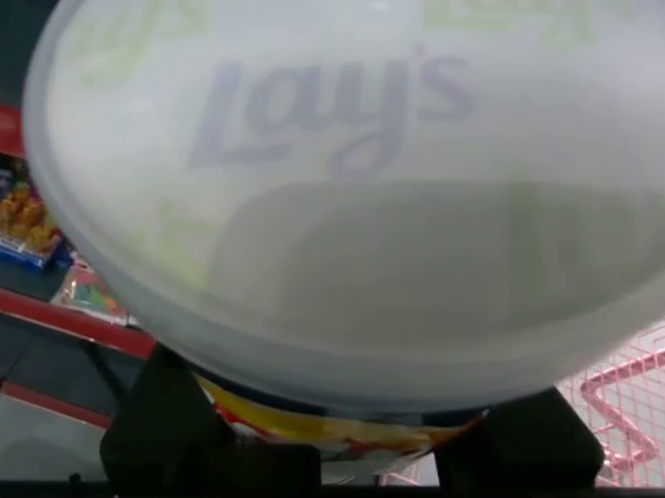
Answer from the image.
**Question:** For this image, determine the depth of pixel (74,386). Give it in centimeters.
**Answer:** 97.8 centimeters.

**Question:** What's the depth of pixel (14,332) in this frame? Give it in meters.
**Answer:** Roughly 1.016 meters.

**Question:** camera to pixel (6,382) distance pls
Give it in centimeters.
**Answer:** 95.8 centimeters from the camera.

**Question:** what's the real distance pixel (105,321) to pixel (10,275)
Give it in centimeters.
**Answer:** Close to 18.2 centimeters.

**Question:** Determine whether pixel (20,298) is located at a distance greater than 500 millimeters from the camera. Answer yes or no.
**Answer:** Yes

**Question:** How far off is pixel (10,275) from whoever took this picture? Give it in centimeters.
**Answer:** The depth is 69.4 centimeters.

